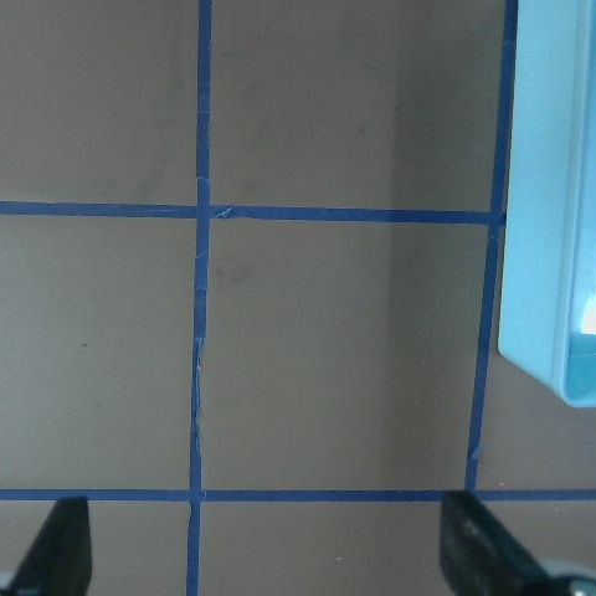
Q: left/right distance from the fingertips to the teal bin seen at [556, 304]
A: right: 8.7 in
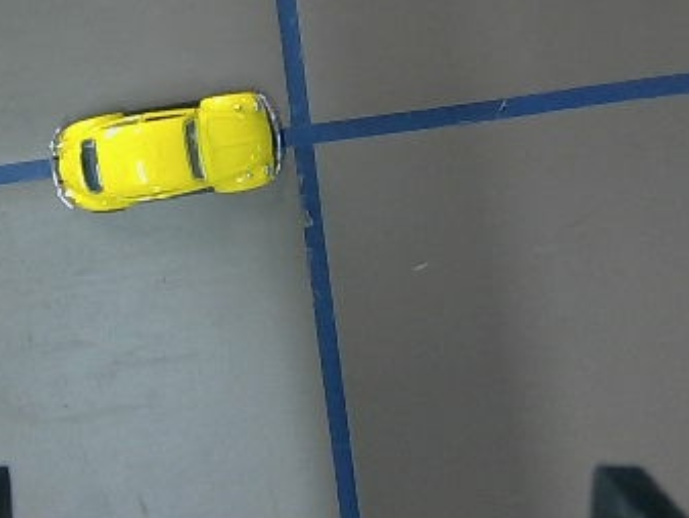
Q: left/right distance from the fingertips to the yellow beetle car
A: left: 2.5 in
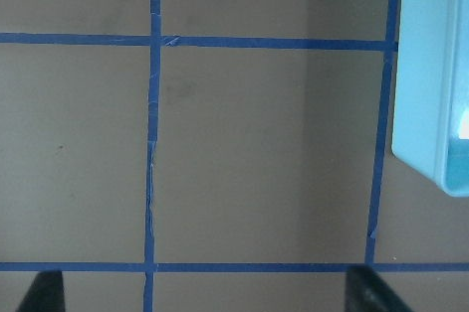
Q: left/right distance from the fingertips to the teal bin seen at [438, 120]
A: right: 8.8 in
